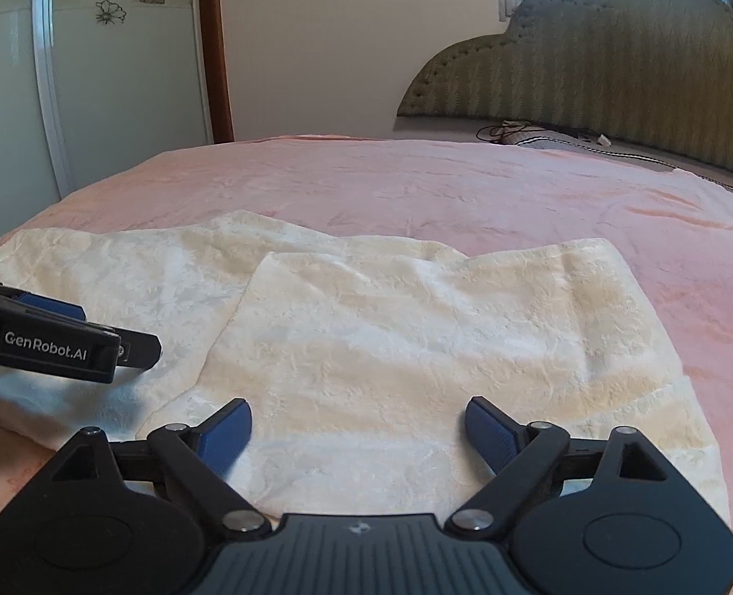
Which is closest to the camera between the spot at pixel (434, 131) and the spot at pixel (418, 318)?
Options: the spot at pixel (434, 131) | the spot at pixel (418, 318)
the spot at pixel (418, 318)
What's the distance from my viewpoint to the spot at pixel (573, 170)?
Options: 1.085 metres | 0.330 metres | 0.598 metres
0.598 metres
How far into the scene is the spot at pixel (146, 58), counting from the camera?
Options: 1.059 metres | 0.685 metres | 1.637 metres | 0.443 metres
1.059 metres
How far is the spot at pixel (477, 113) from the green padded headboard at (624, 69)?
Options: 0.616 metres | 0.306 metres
0.616 metres
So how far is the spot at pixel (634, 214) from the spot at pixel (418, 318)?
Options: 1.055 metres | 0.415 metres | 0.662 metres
0.415 metres
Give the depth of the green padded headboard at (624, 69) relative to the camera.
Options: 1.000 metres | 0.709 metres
1.000 metres
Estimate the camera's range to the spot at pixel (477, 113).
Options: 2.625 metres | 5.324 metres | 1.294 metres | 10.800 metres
1.294 metres
